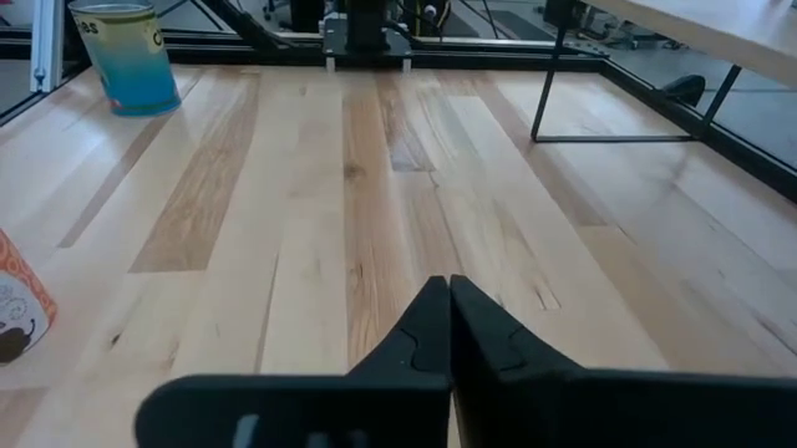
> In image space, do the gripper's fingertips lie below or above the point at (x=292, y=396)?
above
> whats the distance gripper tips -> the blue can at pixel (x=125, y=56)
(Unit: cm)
about 41.4 centimeters
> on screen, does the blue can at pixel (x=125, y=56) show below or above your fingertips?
above
